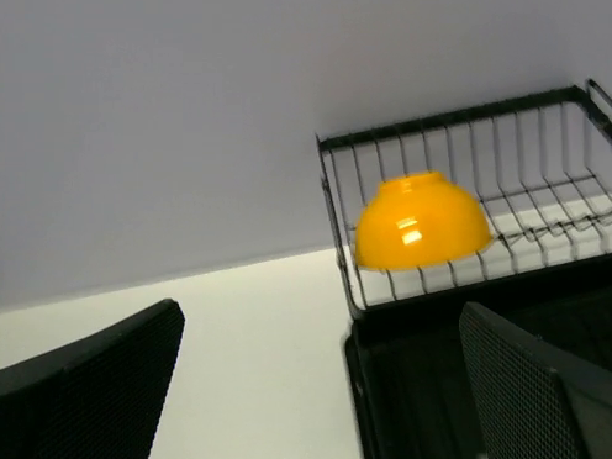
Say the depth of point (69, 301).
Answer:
Approx. 62.6 centimetres
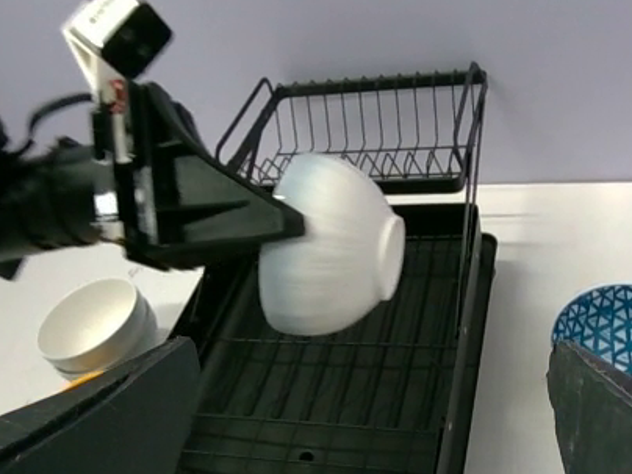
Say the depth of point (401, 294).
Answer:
Approx. 65.9 centimetres
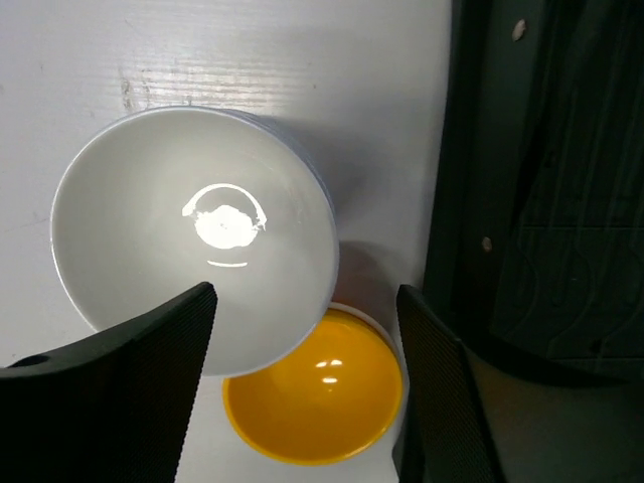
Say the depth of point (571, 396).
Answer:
Approx. 4.5 centimetres
